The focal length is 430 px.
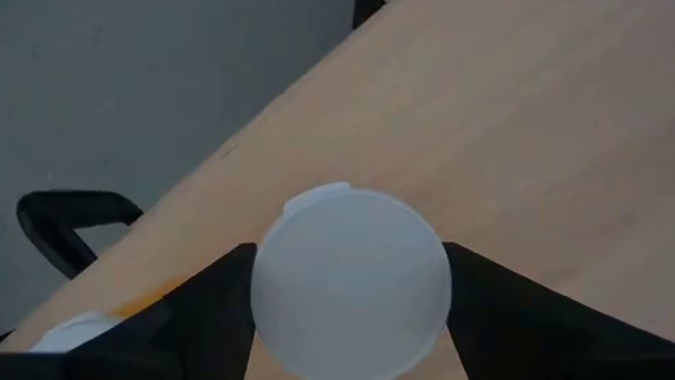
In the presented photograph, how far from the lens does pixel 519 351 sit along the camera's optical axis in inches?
2.88

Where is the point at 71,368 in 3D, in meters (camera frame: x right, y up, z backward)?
(-0.023, -0.015, -0.036)

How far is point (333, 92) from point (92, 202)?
265 millimetres

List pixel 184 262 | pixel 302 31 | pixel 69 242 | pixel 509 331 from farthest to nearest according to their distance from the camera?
pixel 302 31
pixel 69 242
pixel 184 262
pixel 509 331

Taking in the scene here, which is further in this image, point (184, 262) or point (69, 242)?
point (69, 242)

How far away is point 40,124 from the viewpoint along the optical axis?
1.134m

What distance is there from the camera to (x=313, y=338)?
0.315 ft

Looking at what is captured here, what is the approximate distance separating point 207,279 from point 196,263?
84mm

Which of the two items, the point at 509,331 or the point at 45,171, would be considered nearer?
the point at 509,331

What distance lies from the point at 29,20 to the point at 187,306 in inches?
56.76

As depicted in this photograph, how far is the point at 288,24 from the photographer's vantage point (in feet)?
3.681

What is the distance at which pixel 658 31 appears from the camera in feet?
0.528

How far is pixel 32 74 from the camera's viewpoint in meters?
1.136

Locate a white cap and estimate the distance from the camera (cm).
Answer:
[349, 284], 9.6 cm

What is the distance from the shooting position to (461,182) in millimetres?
160

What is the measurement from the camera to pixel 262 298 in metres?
0.095

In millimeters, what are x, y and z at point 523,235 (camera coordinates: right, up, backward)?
(67, -16, -161)

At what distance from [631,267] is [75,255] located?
0.961 ft
